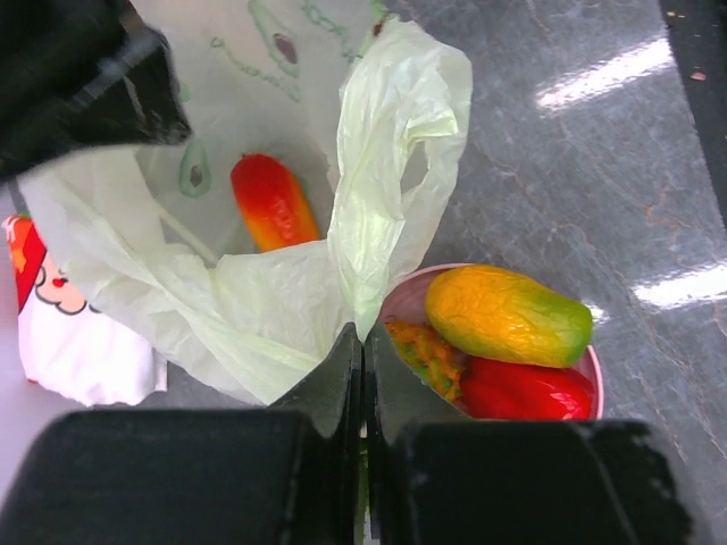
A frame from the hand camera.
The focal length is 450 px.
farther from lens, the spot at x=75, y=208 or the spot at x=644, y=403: the spot at x=644, y=403
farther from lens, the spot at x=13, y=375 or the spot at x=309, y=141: the spot at x=13, y=375
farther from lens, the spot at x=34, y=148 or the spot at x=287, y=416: the spot at x=34, y=148
